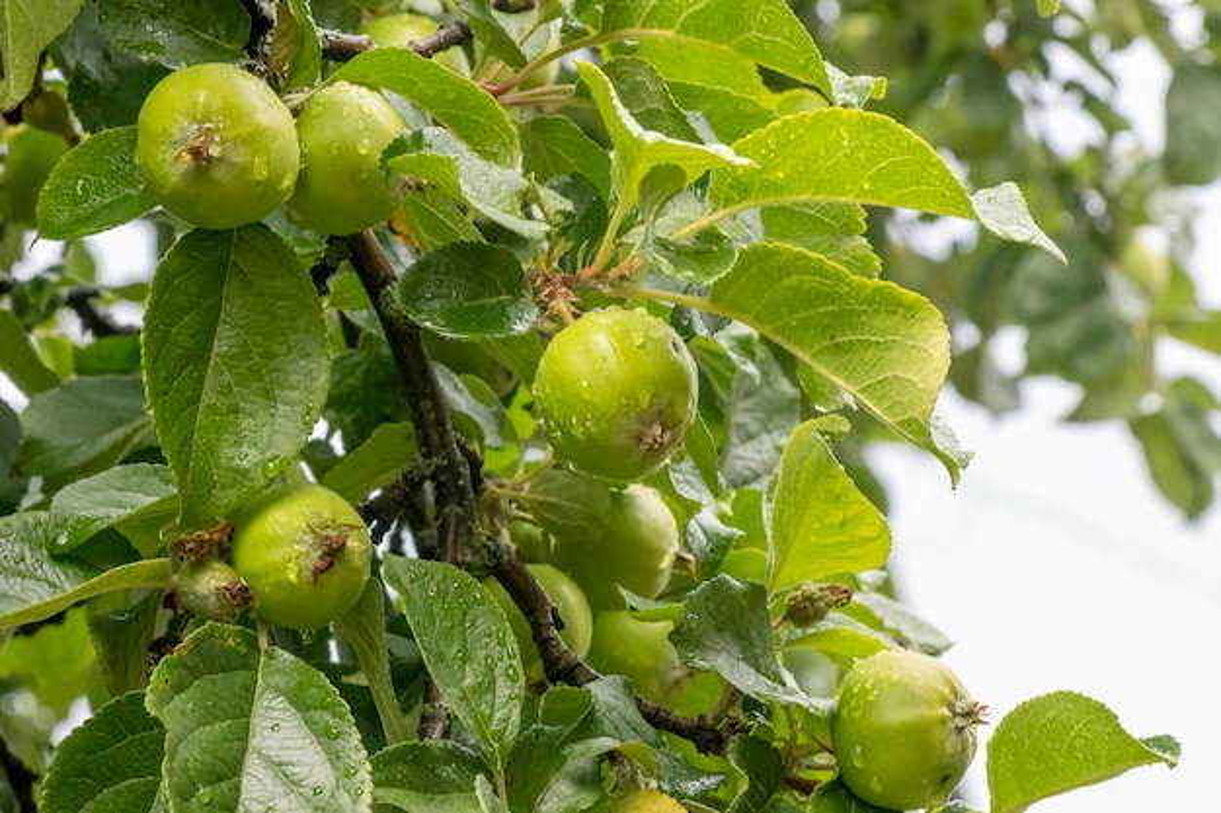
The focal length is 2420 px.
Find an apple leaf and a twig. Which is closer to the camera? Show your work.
Apple leaf: at (861, 174), depth ≈ 61.5 cm
Twig: at (422, 402), depth ≈ 68.9 cm
Depths: 61.5 < 68.9
Closer: apple leaf
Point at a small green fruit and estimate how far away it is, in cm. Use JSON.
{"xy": [617, 392], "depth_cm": 59.5}
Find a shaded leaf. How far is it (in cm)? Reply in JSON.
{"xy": [233, 365], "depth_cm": 62.6}
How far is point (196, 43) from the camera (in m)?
0.64
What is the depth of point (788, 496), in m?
0.66
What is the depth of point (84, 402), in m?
0.78
